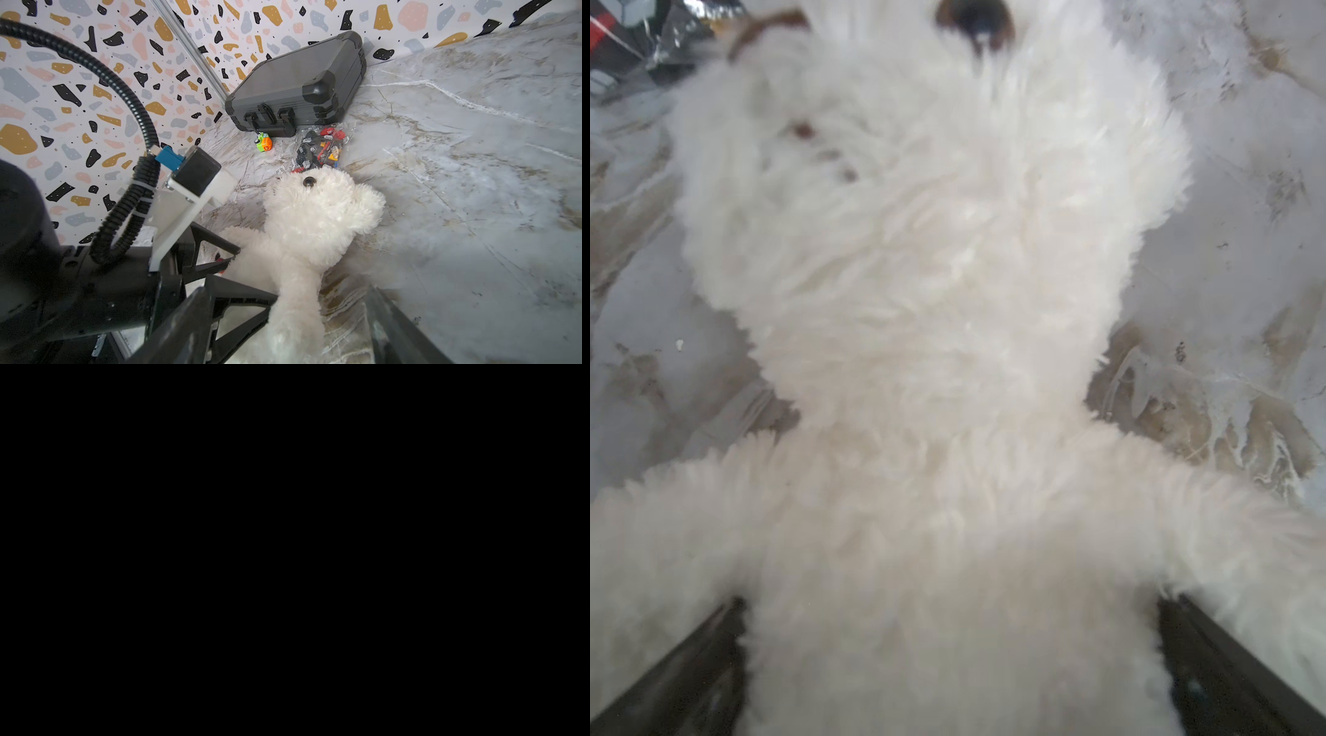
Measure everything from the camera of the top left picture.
If I wanted my jaws lined up with the shut grey case near (296, 84), how far would I slide sideways? 2.4 centimetres right
Along the gripper's pointing direction, would the shut grey case near (296, 84) lie beyond a 30 centimetres advance? Write 1 for yes and 0 for no. 1
